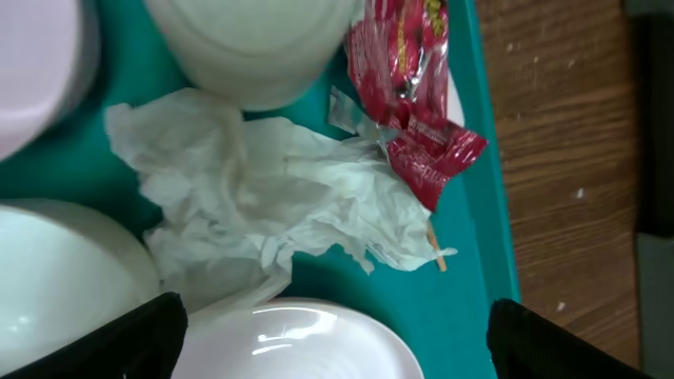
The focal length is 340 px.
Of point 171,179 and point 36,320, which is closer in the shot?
point 171,179

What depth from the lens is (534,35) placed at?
0.656 feet

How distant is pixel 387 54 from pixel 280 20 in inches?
2.76

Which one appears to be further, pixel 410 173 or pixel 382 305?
pixel 382 305

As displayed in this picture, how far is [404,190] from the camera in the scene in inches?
6.79

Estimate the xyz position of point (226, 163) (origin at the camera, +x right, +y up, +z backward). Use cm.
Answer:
(-4.3, 1.0, -13.1)

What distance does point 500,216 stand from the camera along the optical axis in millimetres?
207

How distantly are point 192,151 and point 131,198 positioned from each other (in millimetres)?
60

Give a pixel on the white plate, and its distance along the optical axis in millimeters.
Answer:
[305,342], 208 millimeters

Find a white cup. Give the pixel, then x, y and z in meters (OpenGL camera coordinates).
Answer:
(253,42), at (-0.023, 0.039, -0.091)

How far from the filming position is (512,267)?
21.8 cm

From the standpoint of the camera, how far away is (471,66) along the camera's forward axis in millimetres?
179

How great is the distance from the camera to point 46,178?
0.16 m

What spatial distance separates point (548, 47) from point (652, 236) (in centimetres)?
16.3

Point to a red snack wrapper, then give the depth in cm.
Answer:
(415,105), 16.1 cm

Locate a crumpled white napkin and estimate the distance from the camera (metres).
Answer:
(263, 190), 0.131 metres

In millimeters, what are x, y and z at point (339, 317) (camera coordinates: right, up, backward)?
(1, -75, -203)

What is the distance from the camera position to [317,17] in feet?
0.31

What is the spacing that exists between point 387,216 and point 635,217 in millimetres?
213

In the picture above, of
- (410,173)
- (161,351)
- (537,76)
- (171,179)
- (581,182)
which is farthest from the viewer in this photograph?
(581,182)

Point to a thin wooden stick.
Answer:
(441, 263)

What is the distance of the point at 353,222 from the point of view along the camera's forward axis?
172 millimetres
